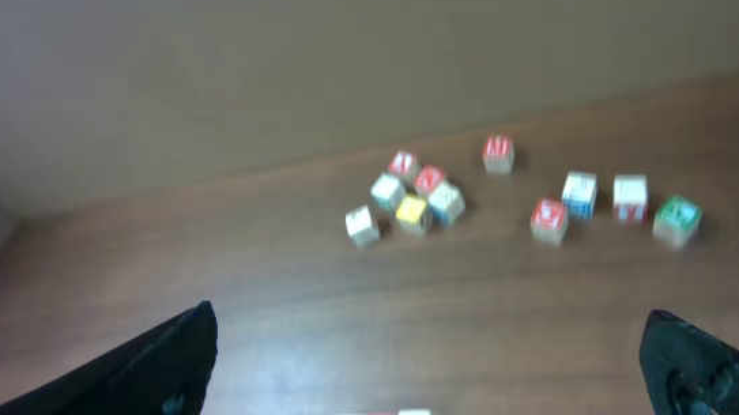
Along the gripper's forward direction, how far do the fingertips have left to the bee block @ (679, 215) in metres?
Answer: 0.287
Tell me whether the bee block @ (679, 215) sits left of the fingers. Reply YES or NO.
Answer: NO
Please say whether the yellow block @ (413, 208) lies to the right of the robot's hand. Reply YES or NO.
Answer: NO
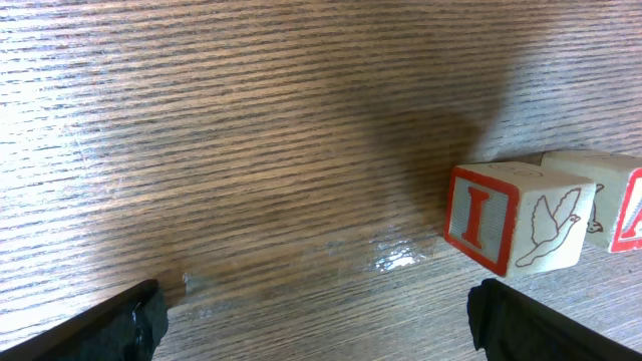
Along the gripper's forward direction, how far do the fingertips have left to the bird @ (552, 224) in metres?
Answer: 0.011
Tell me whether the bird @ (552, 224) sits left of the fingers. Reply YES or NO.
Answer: NO
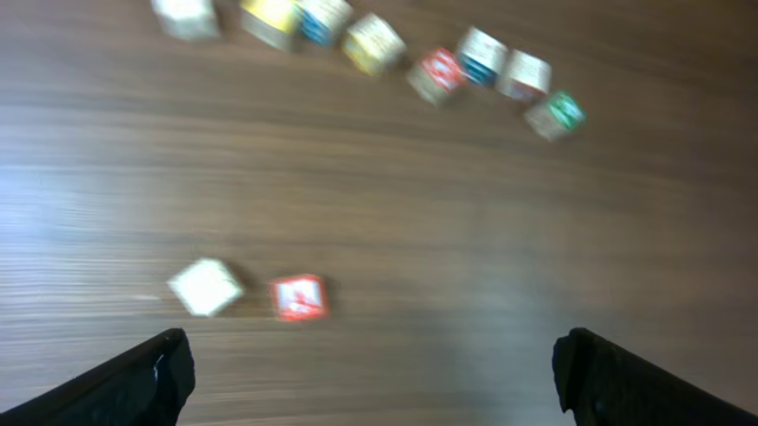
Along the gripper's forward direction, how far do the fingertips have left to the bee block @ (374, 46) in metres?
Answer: 0.269
